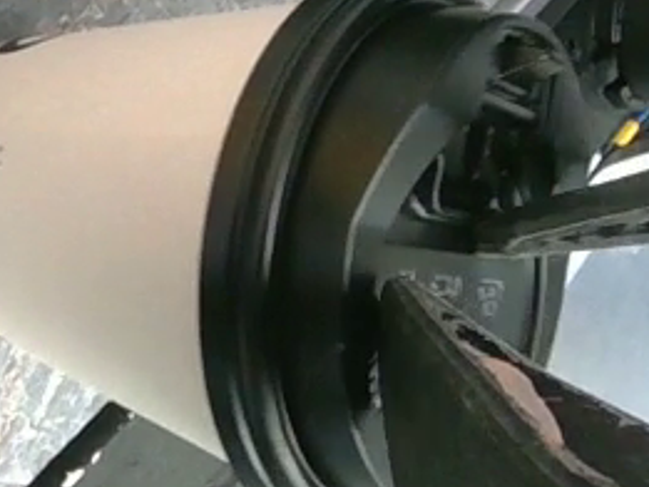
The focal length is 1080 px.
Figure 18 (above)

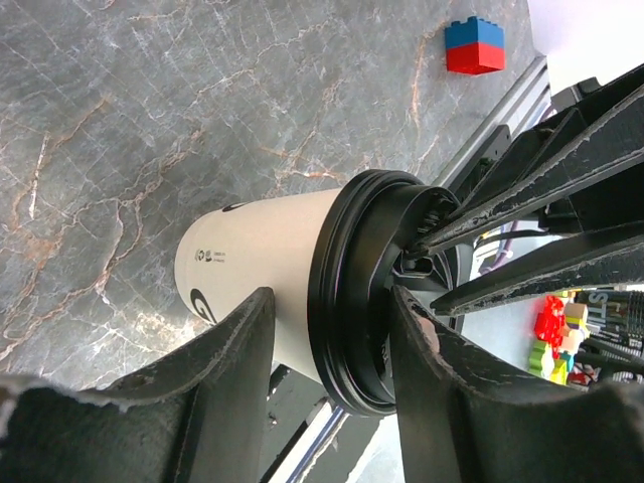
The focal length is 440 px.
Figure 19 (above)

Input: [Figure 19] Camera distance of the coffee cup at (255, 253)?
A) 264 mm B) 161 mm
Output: B
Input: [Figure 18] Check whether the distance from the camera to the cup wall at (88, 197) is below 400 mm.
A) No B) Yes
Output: B
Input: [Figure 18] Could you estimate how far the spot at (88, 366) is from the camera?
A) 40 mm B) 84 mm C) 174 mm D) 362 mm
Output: C
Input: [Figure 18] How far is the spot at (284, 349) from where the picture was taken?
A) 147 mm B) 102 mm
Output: A
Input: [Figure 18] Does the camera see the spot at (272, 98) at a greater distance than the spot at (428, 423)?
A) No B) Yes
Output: B
